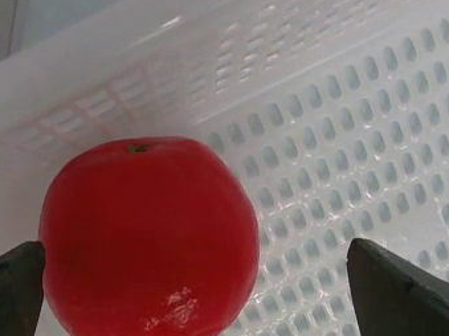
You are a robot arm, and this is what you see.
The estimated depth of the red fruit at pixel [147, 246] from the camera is 14.5 centimetres.
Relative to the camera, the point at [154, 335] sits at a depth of 14.8 centimetres.
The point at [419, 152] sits 23.8 centimetres from the camera.
